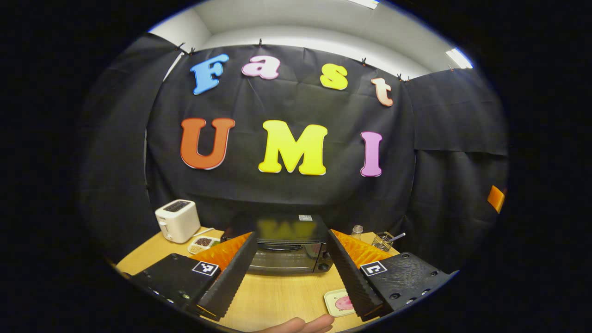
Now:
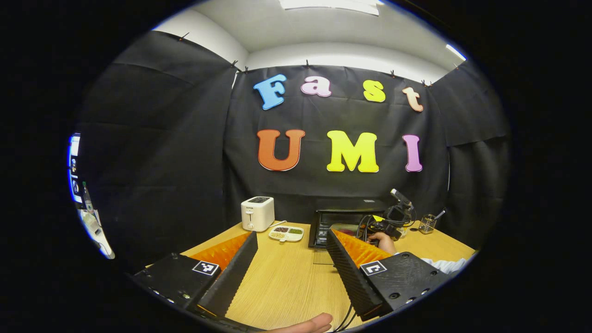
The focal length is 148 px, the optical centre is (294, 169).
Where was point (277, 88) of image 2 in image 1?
[215, 69]
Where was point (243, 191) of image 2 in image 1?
[168, 192]
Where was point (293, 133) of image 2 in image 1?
[221, 122]
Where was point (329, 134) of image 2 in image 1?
[265, 124]
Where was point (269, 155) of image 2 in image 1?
[192, 149]
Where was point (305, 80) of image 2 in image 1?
[250, 60]
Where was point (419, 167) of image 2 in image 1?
[377, 172]
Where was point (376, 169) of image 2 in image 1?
[322, 171]
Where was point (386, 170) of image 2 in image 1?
[335, 173]
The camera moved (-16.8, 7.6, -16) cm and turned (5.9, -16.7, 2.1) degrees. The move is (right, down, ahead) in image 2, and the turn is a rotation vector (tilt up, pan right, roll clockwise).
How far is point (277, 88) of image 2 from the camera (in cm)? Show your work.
In image 1: (215, 69)
Lens distortion: too large to triangulate
Depth by eye ≈ 93.8 cm
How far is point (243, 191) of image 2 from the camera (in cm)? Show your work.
In image 1: (168, 192)
Lens distortion: too large to triangulate
Depth by eye ≈ 93.2 cm
